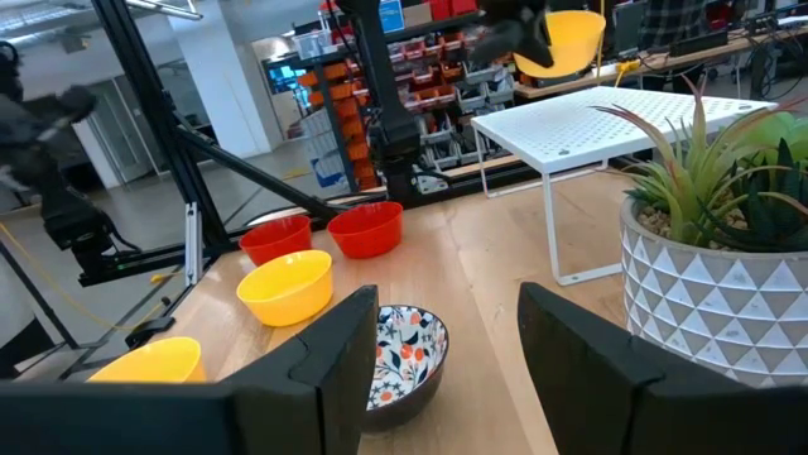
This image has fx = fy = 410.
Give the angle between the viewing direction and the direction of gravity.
68°

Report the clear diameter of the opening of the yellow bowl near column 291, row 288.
4.4 in

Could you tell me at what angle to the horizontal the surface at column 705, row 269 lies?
88°

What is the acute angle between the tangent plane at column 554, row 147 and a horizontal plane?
0°

